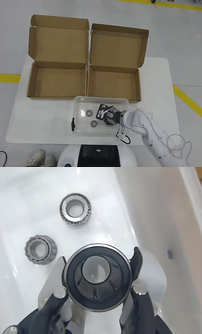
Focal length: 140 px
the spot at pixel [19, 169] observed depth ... 17.7cm
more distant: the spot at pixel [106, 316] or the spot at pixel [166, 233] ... the spot at pixel [106, 316]
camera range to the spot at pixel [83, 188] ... 17.9cm
